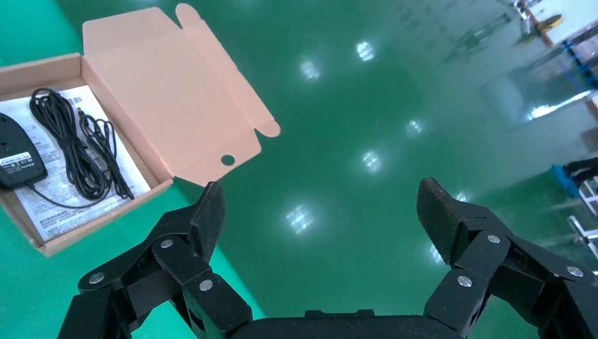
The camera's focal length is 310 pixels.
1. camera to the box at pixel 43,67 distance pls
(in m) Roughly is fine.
0.44m
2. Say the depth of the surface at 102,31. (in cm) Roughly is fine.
53cm
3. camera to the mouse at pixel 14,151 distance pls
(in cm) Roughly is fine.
39cm
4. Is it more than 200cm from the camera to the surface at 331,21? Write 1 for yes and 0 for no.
0
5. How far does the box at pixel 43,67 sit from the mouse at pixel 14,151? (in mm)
133mm
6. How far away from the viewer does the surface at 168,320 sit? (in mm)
440mm
